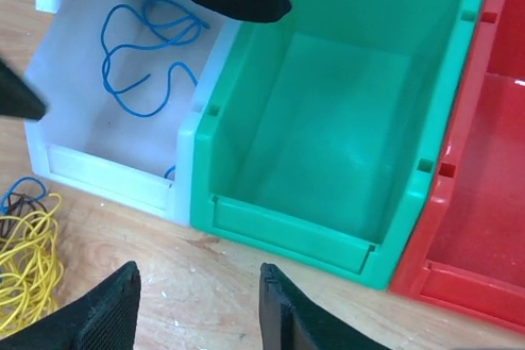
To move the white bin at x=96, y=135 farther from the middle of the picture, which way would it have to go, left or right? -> Left
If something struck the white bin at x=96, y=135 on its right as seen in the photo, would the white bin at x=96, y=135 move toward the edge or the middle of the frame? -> The edge
